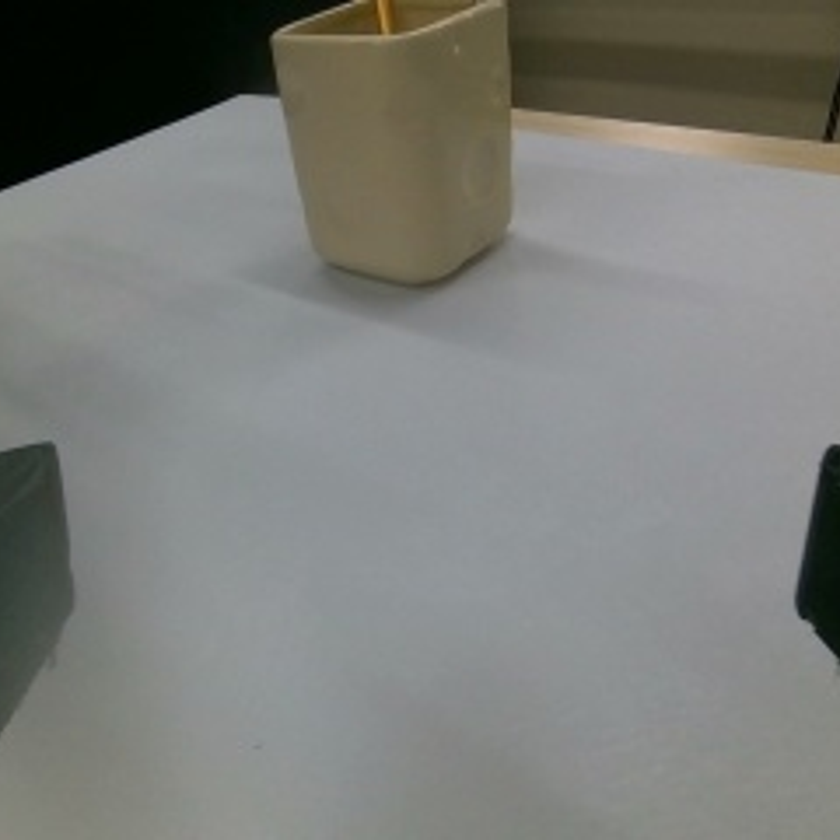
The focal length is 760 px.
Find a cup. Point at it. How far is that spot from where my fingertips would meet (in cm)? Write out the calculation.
Where the fingertips would meet: at (422, 462), depth ≈ 11.2 cm
Cup: at (393, 96), depth ≈ 29.6 cm
Forward = object depth - fingertip depth = 29.6 - 11.2 = 18.4 cm
Right of the fingertips ≈ 0.3 cm
Down from the fingertips ≈ -13.2 cm
Distance = sqrt(forward^2 + right^2 + down^2) = sqrt(18.4^2 + 0.3^2 + (-13.2)^2) = 22.6 cm
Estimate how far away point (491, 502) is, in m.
0.238
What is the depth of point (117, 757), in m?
0.187
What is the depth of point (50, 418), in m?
0.313
